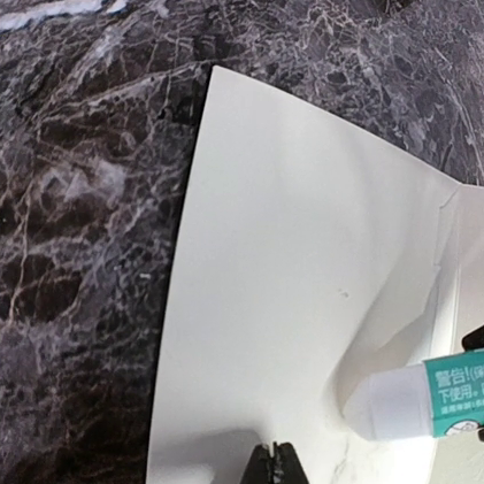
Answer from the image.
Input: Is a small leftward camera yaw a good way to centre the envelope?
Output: no
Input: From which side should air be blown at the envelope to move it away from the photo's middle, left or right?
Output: left
